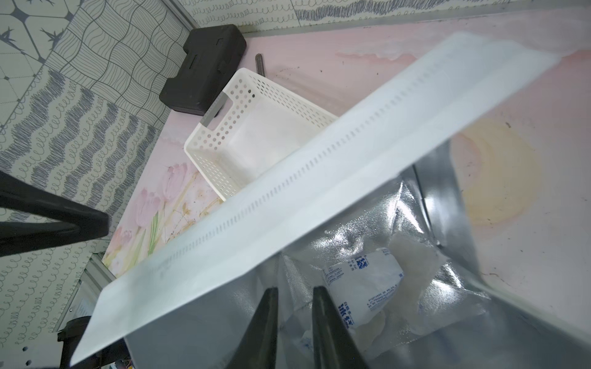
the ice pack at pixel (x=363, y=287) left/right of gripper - right
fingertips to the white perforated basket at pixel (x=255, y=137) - 0.417 metres
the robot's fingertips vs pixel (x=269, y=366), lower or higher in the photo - higher
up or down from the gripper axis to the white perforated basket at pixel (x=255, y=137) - down
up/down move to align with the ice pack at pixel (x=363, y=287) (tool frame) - 0.133 metres down
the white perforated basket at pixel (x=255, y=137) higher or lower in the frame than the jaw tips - higher
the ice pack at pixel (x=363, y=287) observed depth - 0.250 metres
